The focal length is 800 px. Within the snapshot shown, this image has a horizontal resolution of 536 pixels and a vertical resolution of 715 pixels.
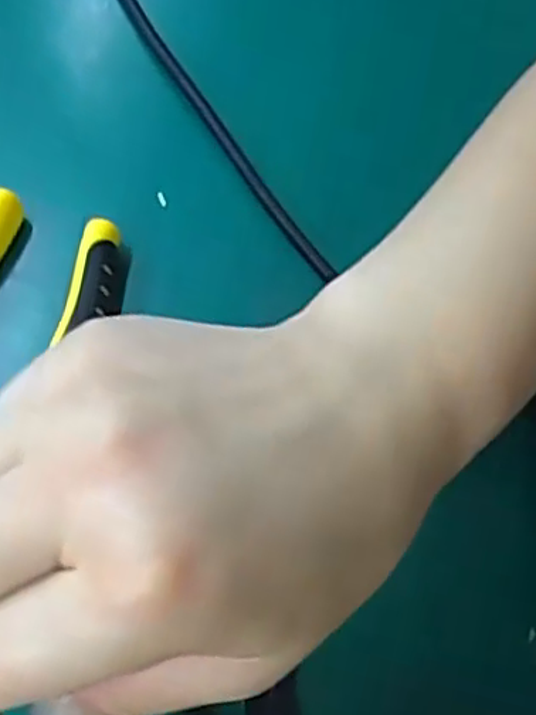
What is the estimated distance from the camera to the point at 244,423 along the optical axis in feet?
0.488

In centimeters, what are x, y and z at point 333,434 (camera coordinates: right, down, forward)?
(1.3, 1.6, 15.8)

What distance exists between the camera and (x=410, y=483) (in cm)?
16.7

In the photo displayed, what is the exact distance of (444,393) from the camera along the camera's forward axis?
175 millimetres

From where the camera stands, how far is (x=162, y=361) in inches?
6.22

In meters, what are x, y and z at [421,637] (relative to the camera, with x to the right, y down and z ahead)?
(0.052, 0.096, 0.263)

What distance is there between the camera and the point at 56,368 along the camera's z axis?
16.1 centimetres

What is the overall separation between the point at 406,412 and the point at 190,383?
47mm

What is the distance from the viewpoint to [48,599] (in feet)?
0.444

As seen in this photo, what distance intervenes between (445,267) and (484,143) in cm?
5.9

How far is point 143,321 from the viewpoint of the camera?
175mm

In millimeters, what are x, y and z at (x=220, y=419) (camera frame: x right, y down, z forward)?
(-9, 12, 147)

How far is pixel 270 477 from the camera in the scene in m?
0.144

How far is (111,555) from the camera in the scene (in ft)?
0.425
